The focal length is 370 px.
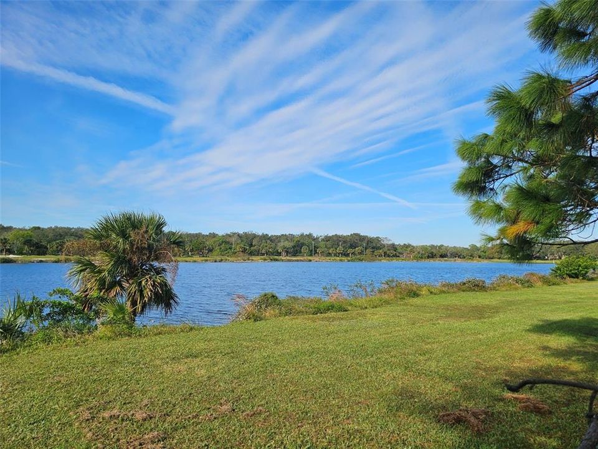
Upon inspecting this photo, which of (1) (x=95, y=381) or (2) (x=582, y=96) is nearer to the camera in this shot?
(2) (x=582, y=96)

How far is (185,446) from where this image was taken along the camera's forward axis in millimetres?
3291

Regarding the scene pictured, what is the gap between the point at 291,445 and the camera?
3373 millimetres

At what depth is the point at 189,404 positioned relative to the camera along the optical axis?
4.23 m

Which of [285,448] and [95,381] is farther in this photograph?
[95,381]

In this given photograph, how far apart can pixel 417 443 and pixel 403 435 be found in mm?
172

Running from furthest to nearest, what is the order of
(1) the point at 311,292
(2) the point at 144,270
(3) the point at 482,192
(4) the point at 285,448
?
(1) the point at 311,292 > (2) the point at 144,270 > (3) the point at 482,192 > (4) the point at 285,448

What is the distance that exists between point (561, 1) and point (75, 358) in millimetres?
7814

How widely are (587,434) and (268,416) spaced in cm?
299

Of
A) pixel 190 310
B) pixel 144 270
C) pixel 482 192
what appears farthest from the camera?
pixel 190 310

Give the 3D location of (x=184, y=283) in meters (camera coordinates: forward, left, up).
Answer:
(28.56, 8.77, -4.52)

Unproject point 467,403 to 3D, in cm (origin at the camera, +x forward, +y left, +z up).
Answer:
(443, -200, -212)

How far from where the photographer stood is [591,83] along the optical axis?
10.9 ft

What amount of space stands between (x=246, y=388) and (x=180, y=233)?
7.27 meters

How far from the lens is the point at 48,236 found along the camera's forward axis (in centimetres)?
6288

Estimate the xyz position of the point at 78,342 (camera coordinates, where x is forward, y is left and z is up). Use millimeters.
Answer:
(7223, 4271, -2290)

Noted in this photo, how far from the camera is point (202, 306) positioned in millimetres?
17359

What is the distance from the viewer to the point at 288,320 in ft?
34.1

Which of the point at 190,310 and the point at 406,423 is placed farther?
the point at 190,310

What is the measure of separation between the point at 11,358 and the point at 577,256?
32527 mm

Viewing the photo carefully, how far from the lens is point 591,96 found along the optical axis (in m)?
3.43

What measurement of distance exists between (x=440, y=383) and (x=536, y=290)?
681 inches

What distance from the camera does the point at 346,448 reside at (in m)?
3.33
